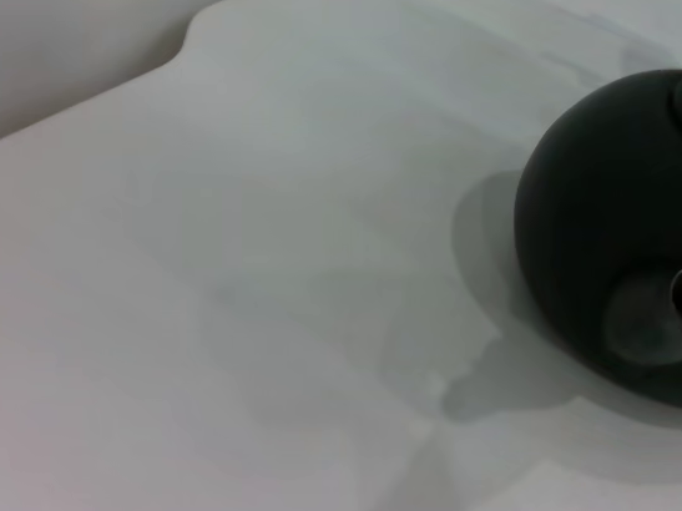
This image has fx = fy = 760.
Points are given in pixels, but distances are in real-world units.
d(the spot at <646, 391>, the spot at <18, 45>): 28 cm
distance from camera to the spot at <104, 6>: 33 cm
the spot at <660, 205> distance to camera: 24 cm
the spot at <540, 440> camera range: 26 cm
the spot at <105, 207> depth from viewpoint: 29 cm
